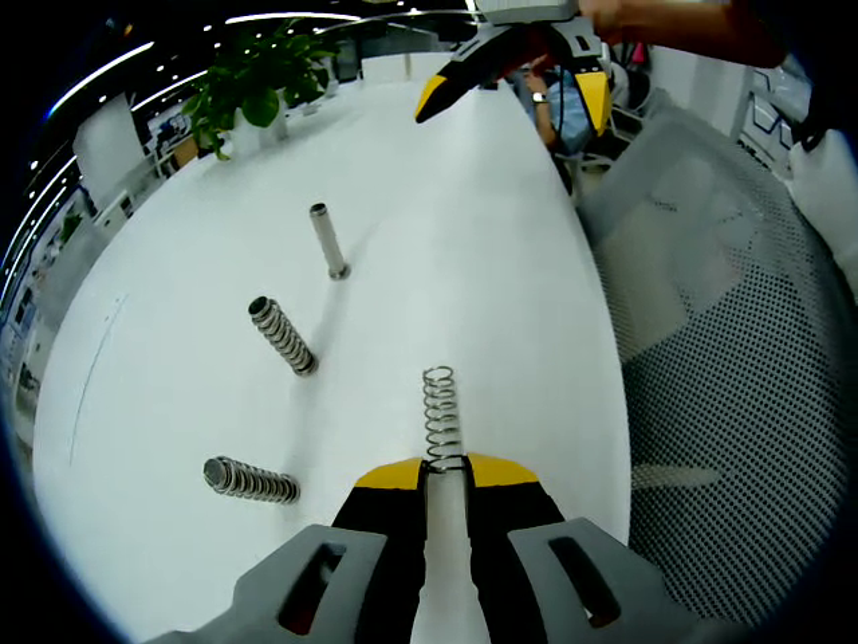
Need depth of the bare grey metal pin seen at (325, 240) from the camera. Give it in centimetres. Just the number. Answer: 17
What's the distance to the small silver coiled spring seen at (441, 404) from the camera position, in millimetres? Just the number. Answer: 146
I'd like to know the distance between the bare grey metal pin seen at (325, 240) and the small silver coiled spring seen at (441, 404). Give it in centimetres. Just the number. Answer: 13
